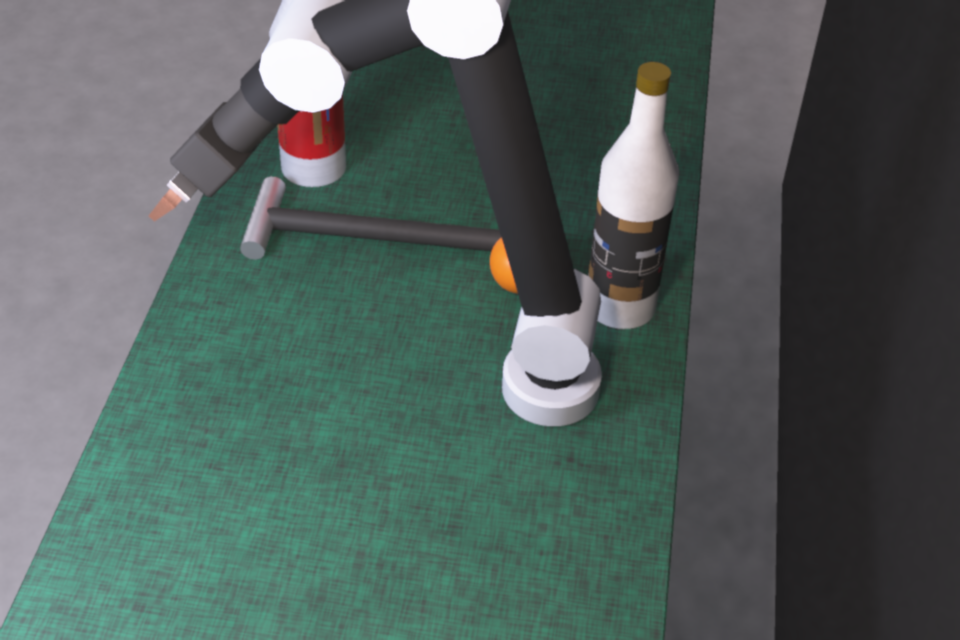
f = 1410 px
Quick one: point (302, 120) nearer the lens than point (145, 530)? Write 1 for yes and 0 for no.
0
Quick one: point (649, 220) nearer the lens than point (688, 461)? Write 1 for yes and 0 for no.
1
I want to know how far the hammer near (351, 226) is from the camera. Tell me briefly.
Close to 1.55 m.
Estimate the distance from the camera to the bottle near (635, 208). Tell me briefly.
Estimated at 1.36 m.
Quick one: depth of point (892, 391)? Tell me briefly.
It's about 1.49 m away.
